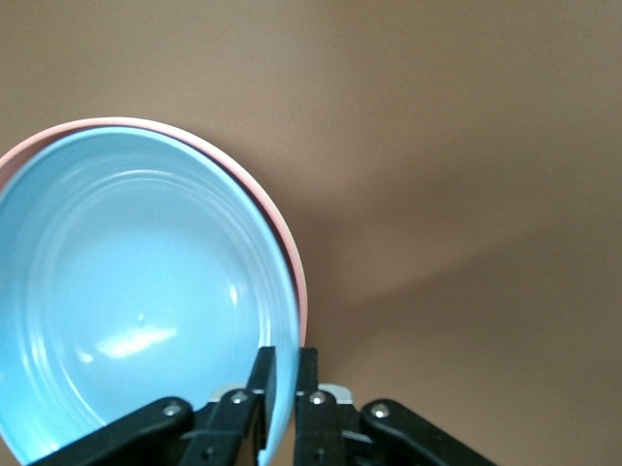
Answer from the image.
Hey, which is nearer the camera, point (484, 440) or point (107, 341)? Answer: Point (107, 341).
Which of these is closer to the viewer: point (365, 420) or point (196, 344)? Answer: Point (365, 420).
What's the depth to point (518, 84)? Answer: 7.7 inches.
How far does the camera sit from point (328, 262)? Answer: 8.8 inches.
